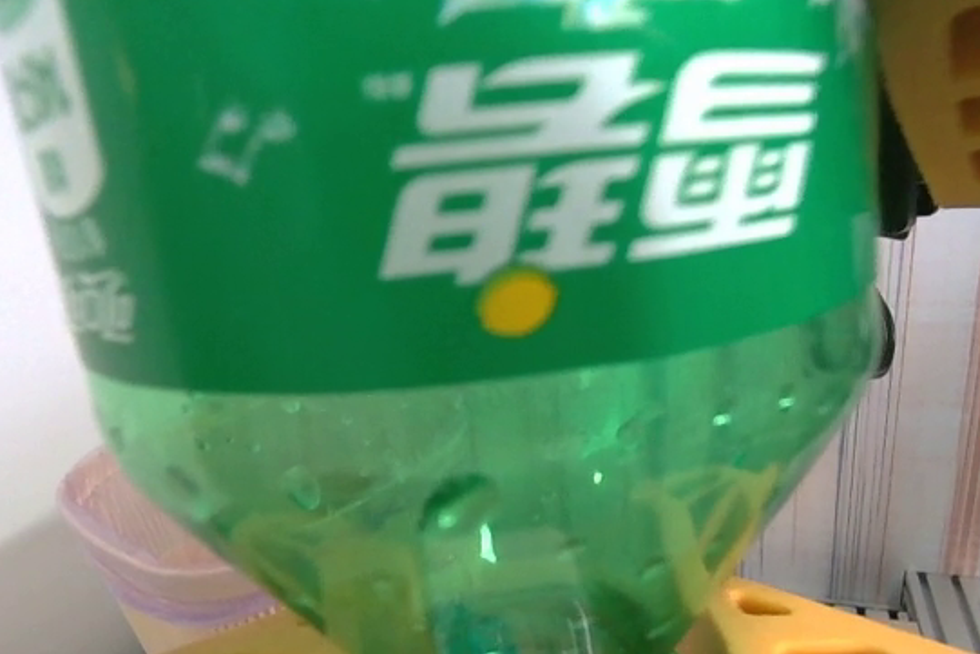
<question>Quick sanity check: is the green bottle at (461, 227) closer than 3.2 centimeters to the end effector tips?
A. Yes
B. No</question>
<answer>B</answer>
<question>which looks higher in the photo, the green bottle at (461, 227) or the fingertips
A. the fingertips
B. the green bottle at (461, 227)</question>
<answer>B</answer>
